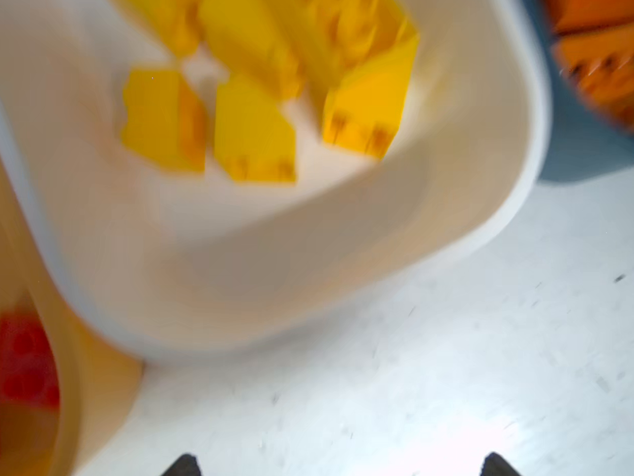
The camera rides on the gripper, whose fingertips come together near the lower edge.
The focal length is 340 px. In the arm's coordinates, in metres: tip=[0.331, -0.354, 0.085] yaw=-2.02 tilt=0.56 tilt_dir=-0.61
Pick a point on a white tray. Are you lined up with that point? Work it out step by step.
White tray: at (191, 264)
Where the gripper would land: (322, 399)
Error right in the image: about -0.062 m
Error up in the image: about 0.060 m
Image right, in the arm's axes = (cos(yaw), sin(yaw)) = (cos(-2.02), sin(-2.02)) = (-0.434, -0.901)
Image up, in the arm's axes = (-sin(yaw), cos(yaw)) = (0.901, -0.434)
Move = error right * image right + error up * image up = -0.062 * (-0.434, -0.901) + 0.060 * (0.901, -0.434) = (0.081, 0.030) m
New position = tip + move = (0.331, -0.354) + (0.081, 0.030) = (0.412, -0.324) m
Distance to move = sqrt(0.081^2 + 0.030^2) = 0.086 m
Lined up (within 0.02 m)? 0.086 >= 0.02, so no
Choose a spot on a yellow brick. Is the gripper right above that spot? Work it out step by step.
Yellow brick: at (252, 131)
Where the gripper would land: (322, 399)
Error right in the image: about -0.030 m
Error up in the image: about 0.106 m
Image right, in the arm's axes = (cos(yaw), sin(yaw)) = (cos(-2.02), sin(-2.02)) = (-0.434, -0.901)
Image up, in the arm's axes = (-sin(yaw), cos(yaw)) = (0.901, -0.434)
Move = error right * image right + error up * image up = -0.030 * (-0.434, -0.901) + 0.106 * (0.901, -0.434) = (0.109, -0.019) m
New position = tip + move = (0.331, -0.354) + (0.109, -0.019) = (0.440, -0.373) m
Distance to move = sqrt(0.109^2 + (-0.019)^2) = 0.111 m
Lined up (within 0.02 m)? 0.111 >= 0.02, so no
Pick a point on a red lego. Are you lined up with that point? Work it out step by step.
Red lego: at (22, 373)
Where the gripper would land: (322, 399)
Error right in the image: about -0.121 m
Error up in the image: about 0.017 m
Image right, in the arm's axes = (cos(yaw), sin(yaw)) = (cos(-2.02), sin(-2.02)) = (-0.434, -0.901)
Image up, in the arm's axes = (-sin(yaw), cos(yaw)) = (0.901, -0.434)
Move = error right * image right + error up * image up = -0.121 * (-0.434, -0.901) + 0.017 * (0.901, -0.434) = (0.068, 0.102) m
New position = tip + move = (0.331, -0.354) + (0.068, 0.102) = (0.399, -0.252) m
Distance to move = sqrt(0.068^2 + 0.102^2) = 0.123 m
Lined up (within 0.02 m)? 0.123 >= 0.02, so no
